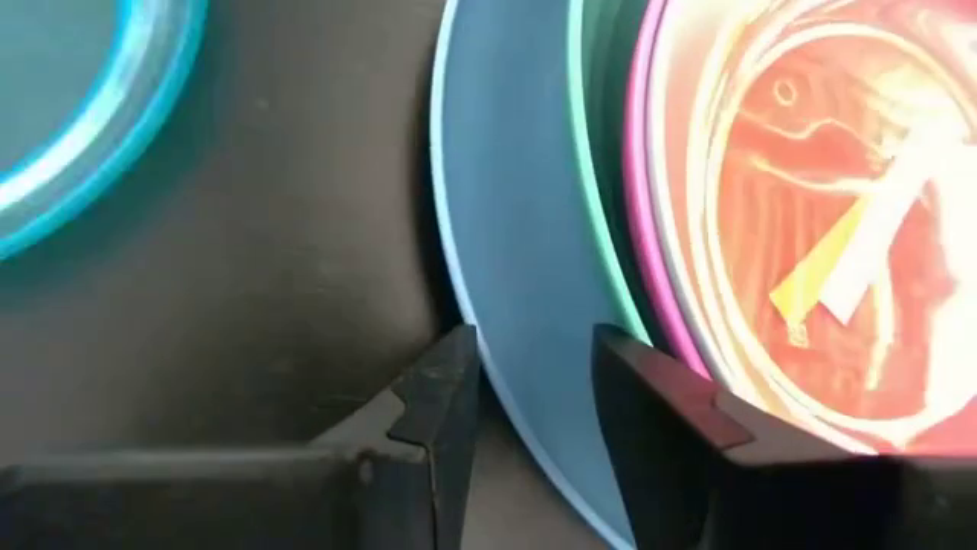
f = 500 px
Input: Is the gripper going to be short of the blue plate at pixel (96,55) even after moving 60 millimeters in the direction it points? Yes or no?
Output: No.
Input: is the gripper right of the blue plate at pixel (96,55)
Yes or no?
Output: Yes.
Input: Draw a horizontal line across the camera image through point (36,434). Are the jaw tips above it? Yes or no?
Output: Yes.
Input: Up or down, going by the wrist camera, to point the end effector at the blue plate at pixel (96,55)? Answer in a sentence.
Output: The answer is up.
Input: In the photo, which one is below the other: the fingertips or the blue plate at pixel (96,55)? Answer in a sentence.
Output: The fingertips appear below the blue plate at pixel (96,55) in the photo.
